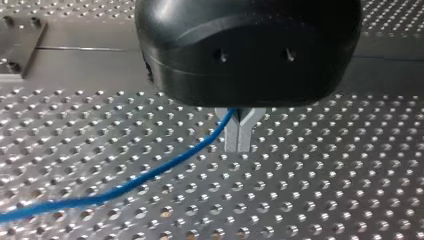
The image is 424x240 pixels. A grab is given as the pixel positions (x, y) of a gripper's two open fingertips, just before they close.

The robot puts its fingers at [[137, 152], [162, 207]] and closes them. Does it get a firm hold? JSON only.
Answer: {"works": true}

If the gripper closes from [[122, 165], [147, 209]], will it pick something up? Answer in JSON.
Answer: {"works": true}

